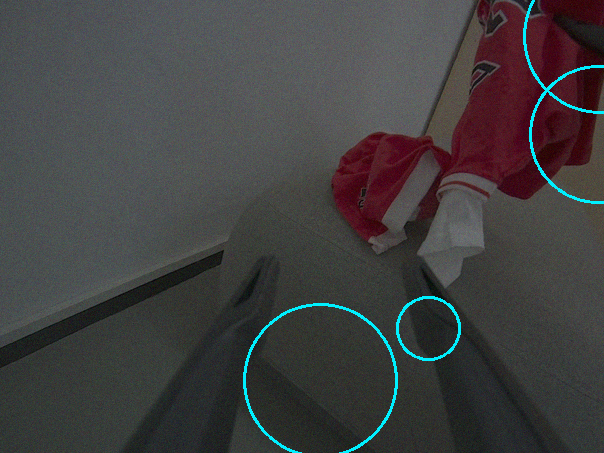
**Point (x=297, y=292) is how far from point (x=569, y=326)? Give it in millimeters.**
299 mm

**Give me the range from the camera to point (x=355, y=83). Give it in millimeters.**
861 mm

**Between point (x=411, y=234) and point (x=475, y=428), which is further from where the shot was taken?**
point (x=411, y=234)

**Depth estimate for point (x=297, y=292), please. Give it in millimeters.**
371 mm

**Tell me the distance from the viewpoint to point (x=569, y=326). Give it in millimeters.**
282 mm

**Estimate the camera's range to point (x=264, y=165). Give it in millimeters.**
733 mm

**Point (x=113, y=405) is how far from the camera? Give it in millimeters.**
449 mm

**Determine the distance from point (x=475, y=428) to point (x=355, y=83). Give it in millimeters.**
927 mm

